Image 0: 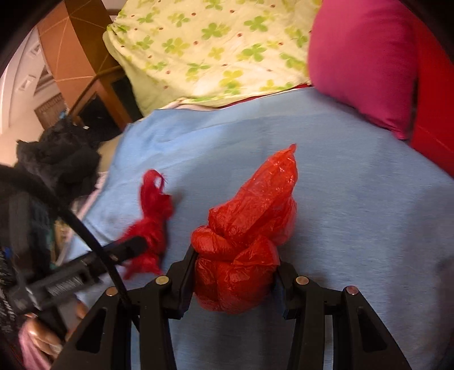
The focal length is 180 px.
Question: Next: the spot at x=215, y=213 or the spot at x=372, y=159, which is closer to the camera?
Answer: The spot at x=215, y=213

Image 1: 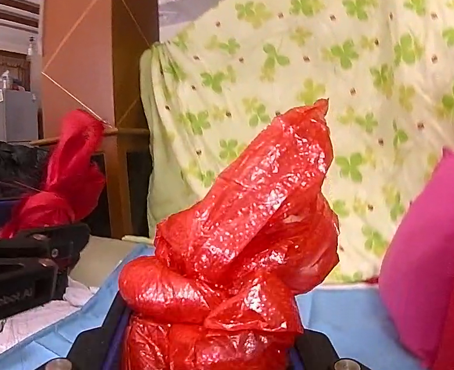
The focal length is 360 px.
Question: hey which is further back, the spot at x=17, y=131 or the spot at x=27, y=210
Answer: The spot at x=17, y=131

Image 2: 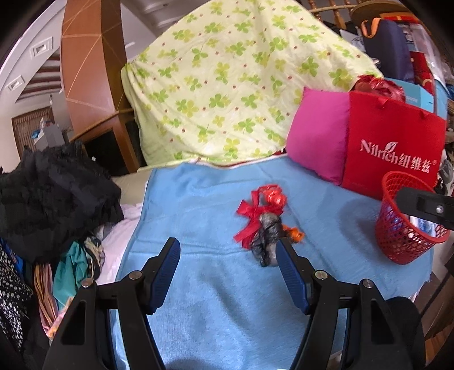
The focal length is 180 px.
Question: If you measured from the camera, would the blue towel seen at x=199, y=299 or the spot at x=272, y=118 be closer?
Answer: The blue towel seen at x=199, y=299

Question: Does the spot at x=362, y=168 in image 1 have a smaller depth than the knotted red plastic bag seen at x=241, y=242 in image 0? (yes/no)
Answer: No

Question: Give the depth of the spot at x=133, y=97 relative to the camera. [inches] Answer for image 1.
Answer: Approximately 50.9 inches

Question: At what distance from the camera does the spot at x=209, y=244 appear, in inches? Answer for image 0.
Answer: Approximately 3.7 inches

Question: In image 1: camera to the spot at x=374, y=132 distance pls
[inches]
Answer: Approximately 41.7 inches

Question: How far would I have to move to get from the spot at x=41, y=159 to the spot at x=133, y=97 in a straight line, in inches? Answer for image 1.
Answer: Approximately 16.5 inches

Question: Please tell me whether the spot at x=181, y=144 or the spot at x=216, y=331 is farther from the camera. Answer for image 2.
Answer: The spot at x=181, y=144

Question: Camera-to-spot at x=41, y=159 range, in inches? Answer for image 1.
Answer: Approximately 46.9 inches

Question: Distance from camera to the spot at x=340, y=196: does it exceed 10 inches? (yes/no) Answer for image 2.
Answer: Yes

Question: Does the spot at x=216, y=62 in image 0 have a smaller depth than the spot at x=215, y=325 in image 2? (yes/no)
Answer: No

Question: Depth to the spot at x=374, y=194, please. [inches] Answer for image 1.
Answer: Approximately 41.0 inches

